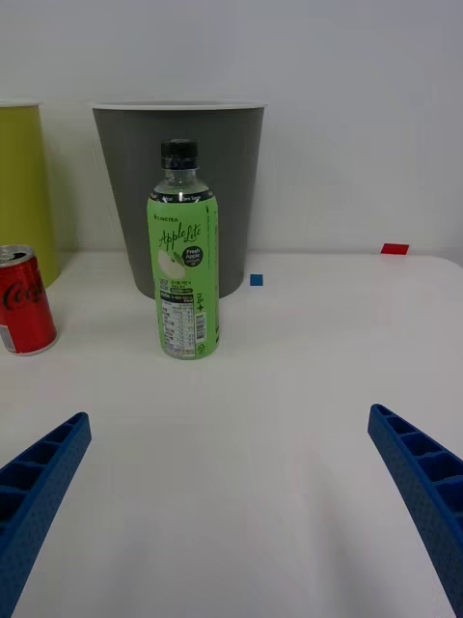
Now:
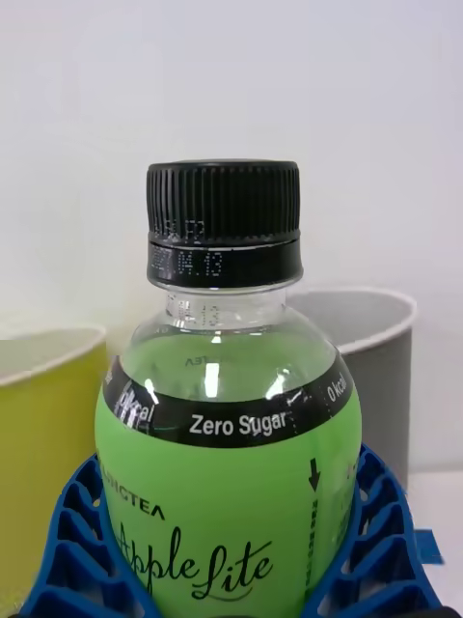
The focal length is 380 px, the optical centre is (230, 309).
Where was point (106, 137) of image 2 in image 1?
out of view
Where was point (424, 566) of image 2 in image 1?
[251, 286]
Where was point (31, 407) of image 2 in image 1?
out of view
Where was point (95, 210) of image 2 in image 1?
out of view
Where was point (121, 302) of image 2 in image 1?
[51, 84]
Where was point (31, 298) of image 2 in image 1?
out of view
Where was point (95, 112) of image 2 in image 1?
out of view
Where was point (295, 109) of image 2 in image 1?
out of view
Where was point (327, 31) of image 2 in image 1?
out of view
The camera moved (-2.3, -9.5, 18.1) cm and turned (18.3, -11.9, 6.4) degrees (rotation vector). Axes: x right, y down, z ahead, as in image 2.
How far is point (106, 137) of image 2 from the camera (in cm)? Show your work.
In image 1: out of view, so can't triangulate
Depth ≈ 38.9 cm
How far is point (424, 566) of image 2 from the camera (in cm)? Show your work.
In image 1: (251, 286)
Lens distortion: small
Without the rotation = (251, 286) rotated by (-18.3, 11.9, -6.4) degrees = (339, 404)
Shift in y = 404 − 566 = -162 px
Pixels from centre = 404 − 309 = 95 px
Depth = (focal length × move down − pixels from centre × move ahead) ÷ shift = (380 × (-9.5) − 95 × 18.1) ÷ (-162) = (-3610 − 1719.5) ÷ (-162) = -5329.5 ÷ (-162) = 32.9 cm
